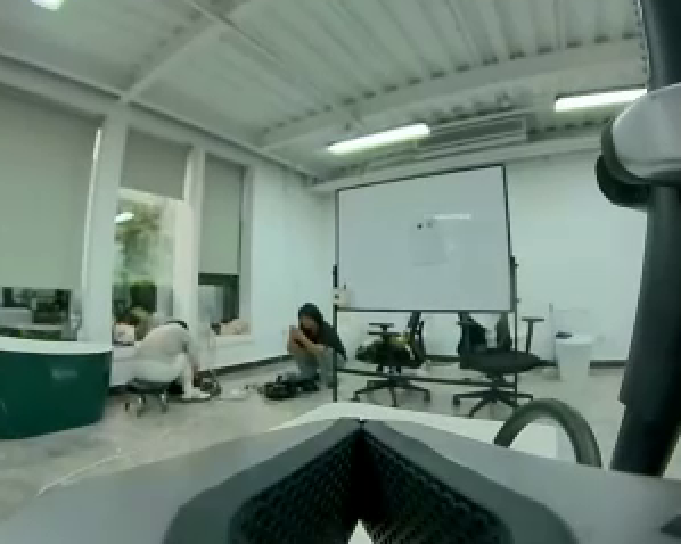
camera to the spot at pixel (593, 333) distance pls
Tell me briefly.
I'd say 3.12 m.
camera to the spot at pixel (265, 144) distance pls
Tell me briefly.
I'd say 3.81 m.
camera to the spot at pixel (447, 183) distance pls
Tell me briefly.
I'd say 2.03 m.
